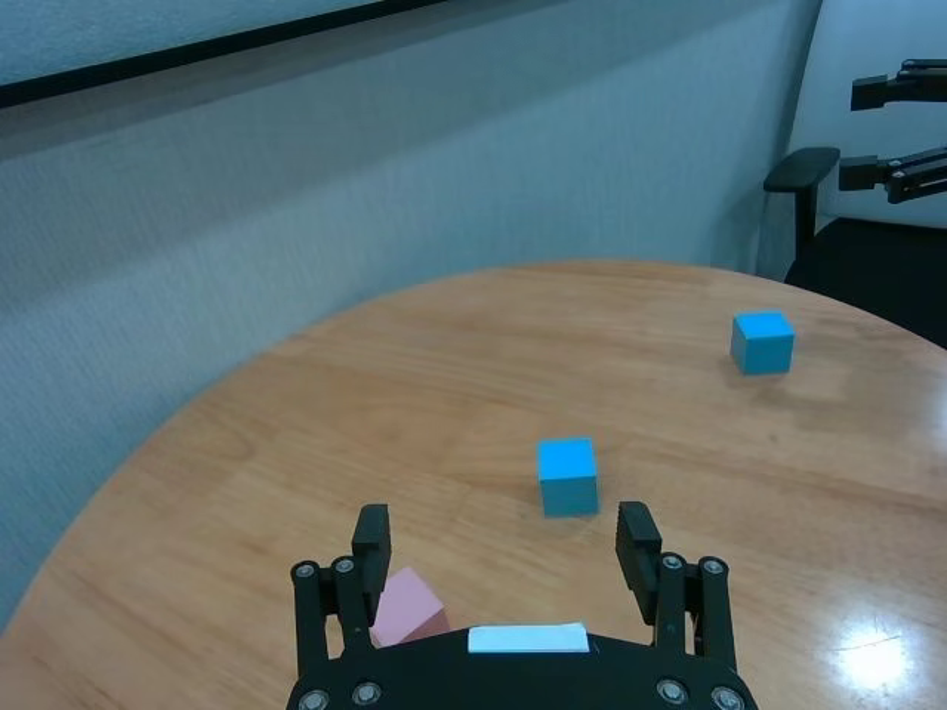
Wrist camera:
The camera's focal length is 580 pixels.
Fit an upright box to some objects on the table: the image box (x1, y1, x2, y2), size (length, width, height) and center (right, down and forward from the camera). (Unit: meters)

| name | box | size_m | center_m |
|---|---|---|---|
| blue cube | [539, 438, 599, 516] | [0.030, 0.029, 0.030] | [0.053, 0.070, 0.321] |

